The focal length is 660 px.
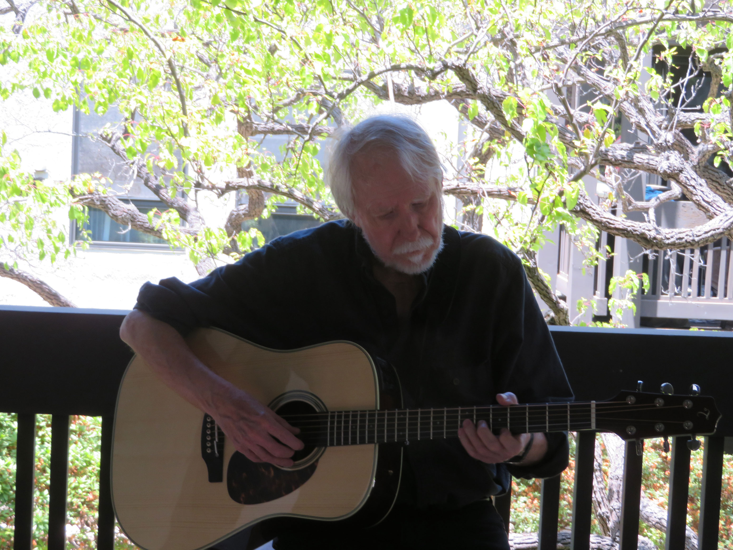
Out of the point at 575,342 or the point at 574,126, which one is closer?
the point at 575,342

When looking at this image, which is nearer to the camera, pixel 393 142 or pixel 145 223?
pixel 393 142

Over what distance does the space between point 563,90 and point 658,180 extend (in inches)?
108

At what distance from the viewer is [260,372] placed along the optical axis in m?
1.45

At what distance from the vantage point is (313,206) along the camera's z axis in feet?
13.1

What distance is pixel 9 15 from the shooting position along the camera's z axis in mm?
5454

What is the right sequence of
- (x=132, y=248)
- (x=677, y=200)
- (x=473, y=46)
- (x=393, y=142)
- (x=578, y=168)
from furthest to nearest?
1. (x=132, y=248)
2. (x=677, y=200)
3. (x=578, y=168)
4. (x=473, y=46)
5. (x=393, y=142)

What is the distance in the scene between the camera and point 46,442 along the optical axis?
4412mm

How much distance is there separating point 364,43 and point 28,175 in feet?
7.44

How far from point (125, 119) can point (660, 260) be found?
13.5ft

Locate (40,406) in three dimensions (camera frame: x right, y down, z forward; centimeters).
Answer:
(-81, 33, 162)

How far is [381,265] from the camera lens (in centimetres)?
150

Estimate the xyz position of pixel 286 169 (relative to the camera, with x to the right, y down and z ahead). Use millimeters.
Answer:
(-490, -647, 3999)

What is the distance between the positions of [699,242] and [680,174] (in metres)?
0.44

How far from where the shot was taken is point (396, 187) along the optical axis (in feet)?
4.54

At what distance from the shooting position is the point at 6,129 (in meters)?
4.98

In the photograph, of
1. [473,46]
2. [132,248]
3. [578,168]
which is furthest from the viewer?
[132,248]

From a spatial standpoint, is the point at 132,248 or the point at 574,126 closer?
the point at 574,126

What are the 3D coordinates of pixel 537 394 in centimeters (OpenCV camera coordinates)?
(35, 24, 133)

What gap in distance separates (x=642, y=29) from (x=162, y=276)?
178 inches

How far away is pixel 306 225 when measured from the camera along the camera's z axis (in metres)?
6.31

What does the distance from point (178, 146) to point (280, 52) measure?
0.80 metres

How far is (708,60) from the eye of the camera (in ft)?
14.4
